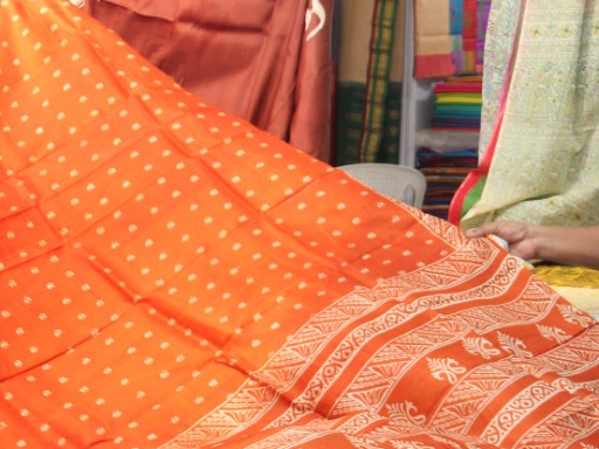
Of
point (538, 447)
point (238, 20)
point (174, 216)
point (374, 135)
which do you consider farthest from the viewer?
point (374, 135)

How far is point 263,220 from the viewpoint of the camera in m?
2.19

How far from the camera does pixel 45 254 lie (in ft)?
6.89

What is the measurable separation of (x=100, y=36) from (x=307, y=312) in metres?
0.80

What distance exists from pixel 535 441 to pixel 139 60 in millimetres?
1162

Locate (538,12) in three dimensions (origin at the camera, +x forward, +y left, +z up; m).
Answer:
(3.03, -0.62, 0.55)

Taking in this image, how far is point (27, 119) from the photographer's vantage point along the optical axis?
2293 millimetres

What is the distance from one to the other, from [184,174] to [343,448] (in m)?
0.77

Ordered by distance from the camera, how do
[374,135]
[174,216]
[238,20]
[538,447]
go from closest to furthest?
[538,447] < [174,216] < [238,20] < [374,135]

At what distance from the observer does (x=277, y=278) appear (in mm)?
2084

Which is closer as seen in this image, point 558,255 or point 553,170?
point 558,255

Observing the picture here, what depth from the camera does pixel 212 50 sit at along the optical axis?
2.90 metres

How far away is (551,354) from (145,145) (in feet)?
2.80

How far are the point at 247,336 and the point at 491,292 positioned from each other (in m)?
0.49

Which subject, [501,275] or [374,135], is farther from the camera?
[374,135]

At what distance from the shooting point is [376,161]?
4.87 metres

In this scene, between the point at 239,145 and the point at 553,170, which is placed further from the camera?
the point at 553,170

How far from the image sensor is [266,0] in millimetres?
2916

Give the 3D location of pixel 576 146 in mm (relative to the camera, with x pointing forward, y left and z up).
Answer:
(3055, -721, 203)

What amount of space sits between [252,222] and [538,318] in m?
0.55

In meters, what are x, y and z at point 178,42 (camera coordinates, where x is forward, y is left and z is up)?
(2.85, 0.29, 0.44)

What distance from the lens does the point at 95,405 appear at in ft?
6.17

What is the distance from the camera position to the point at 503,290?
219cm
